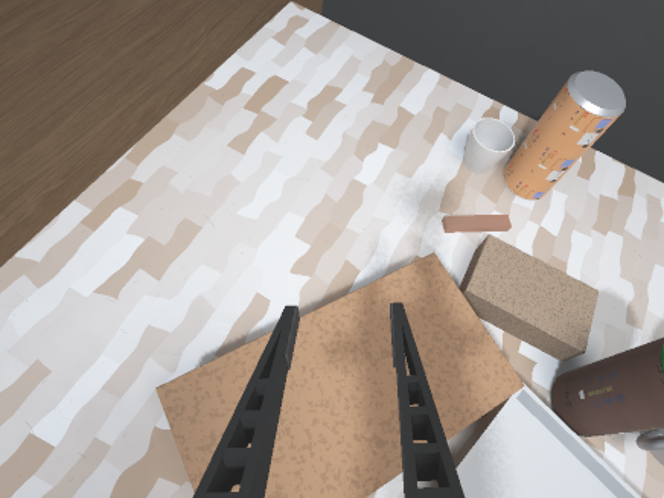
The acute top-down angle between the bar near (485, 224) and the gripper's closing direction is 6°.
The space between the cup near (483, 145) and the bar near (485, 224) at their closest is 55 millimeters.
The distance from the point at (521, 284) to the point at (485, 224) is 80 millimeters.
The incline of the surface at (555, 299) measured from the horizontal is 0°.
